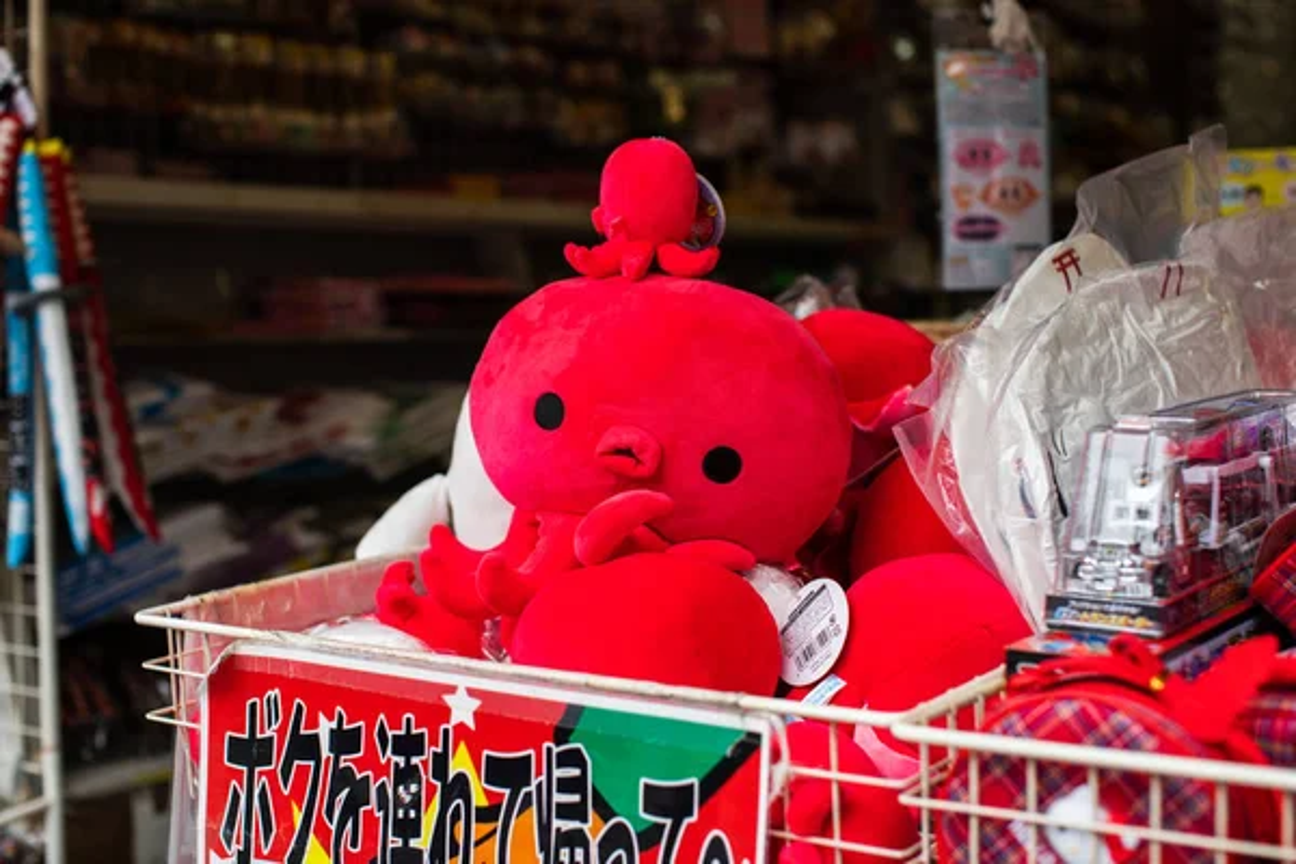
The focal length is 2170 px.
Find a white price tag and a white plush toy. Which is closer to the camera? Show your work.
White price tag: pixel (815, 633), depth ≈ 113.7 cm
White plush toy: pixel (443, 504), depth ≈ 146.3 cm
Depths: 113.7 < 146.3
Closer: white price tag
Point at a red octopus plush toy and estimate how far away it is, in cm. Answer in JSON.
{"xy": [638, 480], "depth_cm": 114.8}
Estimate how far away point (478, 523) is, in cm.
137.7
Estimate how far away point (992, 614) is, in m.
1.10
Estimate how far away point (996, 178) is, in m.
1.81
